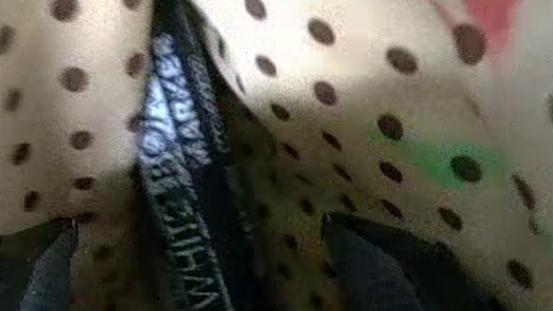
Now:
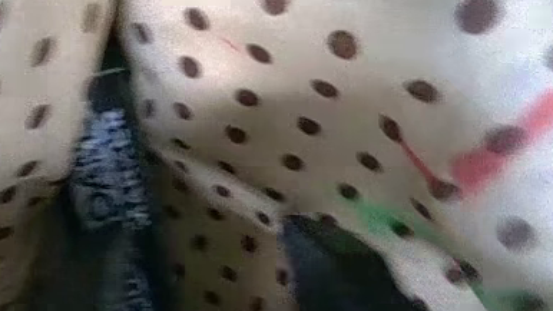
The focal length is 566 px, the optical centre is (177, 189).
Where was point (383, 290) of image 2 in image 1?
on the gripper
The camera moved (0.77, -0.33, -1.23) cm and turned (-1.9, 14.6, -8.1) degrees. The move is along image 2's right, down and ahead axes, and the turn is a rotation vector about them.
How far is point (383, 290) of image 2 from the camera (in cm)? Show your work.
Same point in image 1: it moves with the camera, so can't triangulate
Depth by eye ≈ 7.1 cm
